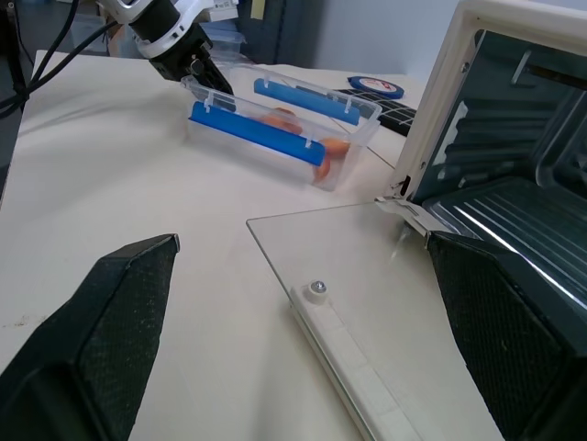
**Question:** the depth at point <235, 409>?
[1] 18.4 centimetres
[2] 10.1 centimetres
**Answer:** 1

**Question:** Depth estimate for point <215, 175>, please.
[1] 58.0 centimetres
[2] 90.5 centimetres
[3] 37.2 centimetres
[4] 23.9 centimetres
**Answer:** 3

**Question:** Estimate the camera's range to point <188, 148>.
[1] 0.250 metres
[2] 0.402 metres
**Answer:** 2

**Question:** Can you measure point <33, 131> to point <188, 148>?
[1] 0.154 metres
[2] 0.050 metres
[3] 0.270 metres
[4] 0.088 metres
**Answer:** 1

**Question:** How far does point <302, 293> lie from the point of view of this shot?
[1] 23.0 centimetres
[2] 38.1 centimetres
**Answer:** 1

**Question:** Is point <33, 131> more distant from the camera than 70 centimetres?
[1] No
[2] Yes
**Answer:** 1

